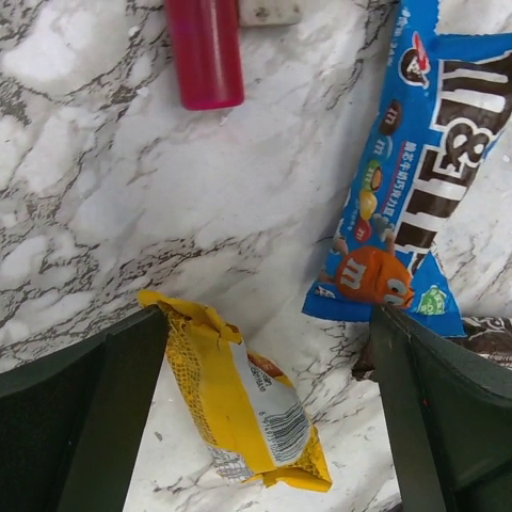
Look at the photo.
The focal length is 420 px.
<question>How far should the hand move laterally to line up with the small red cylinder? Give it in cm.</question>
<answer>left: 1.6 centimetres</answer>
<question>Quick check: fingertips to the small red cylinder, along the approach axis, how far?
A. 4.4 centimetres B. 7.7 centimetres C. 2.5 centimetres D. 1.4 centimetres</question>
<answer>A. 4.4 centimetres</answer>
